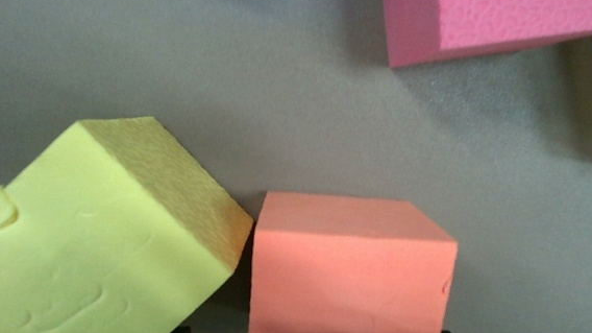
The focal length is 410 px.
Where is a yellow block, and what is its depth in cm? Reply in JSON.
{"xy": [105, 257], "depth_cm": 10.9}
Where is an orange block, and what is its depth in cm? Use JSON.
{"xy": [349, 303], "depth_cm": 12.5}
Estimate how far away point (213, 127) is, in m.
0.16
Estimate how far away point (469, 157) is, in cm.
17.7
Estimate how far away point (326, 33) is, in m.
0.16
